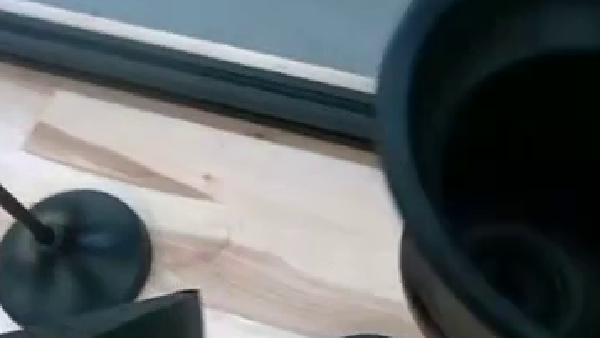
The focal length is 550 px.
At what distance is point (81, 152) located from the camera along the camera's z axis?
271 mm

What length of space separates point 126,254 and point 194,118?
7.9cm

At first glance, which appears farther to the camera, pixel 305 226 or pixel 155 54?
pixel 155 54

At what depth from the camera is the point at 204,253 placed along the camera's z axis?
240 mm

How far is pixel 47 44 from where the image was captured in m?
0.291

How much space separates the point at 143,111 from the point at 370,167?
0.387 ft

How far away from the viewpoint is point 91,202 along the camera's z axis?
24.4cm

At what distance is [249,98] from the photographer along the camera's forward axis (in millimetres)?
269

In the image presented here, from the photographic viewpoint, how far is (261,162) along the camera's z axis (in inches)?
10.34

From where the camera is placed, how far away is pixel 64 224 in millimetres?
232

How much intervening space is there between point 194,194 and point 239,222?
0.088 feet

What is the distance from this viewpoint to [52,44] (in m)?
0.291

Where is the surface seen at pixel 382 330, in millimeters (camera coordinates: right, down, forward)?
(34, 66, 218)

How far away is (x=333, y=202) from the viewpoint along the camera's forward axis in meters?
0.250

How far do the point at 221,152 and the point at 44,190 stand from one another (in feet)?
0.281

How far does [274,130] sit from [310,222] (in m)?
0.053

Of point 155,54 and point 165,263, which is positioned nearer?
point 165,263

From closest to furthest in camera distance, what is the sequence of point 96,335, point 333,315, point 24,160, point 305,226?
point 96,335, point 333,315, point 305,226, point 24,160

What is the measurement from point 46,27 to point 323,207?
7.01 inches

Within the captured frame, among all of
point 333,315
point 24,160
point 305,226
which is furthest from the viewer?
point 24,160

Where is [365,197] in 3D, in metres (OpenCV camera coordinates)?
(0.030, 0.014, 0.250)

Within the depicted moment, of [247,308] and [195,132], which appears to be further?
[195,132]

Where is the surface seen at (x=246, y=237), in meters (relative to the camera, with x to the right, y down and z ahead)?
(-0.024, 0.031, 0.243)
